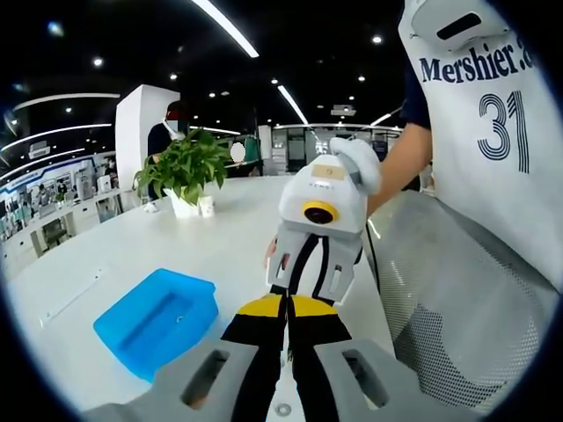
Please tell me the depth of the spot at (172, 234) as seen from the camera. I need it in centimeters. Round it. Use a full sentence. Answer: Looking through the camera, the spot at (172, 234) is about 51 cm away.
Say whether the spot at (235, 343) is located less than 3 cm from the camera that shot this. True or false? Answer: False
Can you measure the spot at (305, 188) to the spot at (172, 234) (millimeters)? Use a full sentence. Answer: The 3D distance between the spot at (305, 188) and the spot at (172, 234) comes to 538 mm.
